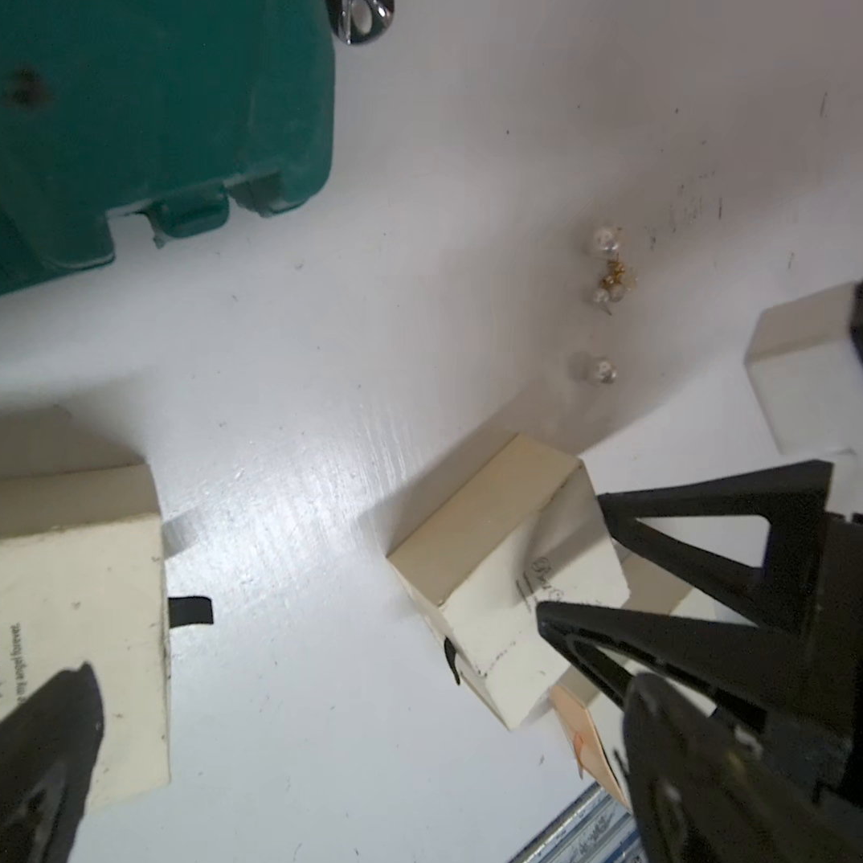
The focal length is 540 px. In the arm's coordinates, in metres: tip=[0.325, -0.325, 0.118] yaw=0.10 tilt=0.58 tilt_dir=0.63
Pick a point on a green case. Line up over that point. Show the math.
Green case: at (9, 82)
Spot straight below the gripper: (210, 501)
Error right in the picture ≈ -0.044 m
Error up in the picture ≈ 0.099 m
Picture right, in the arm's axes = (cos(yaw), sin(yaw)) = (cos(0.10), sin(0.10)) = (0.995, 0.100)
Picture up, in the arm's axes = (-sin(yaw), cos(yaw)) = (-0.100, 0.995)
Move = error right × picture right + error up × picture up = -0.044 × (0.995, 0.100) + 0.099 × (-0.100, 0.995) = (-0.054, 0.094) m
Goal = tip + move = (0.325, -0.325) + (-0.054, 0.094) = (0.271, -0.231) m
Distance to move = √((-0.054)² + 0.094²) = 0.108 m
Already lined up (within 0.02 m)? 0.108 ≥ 0.02, so no
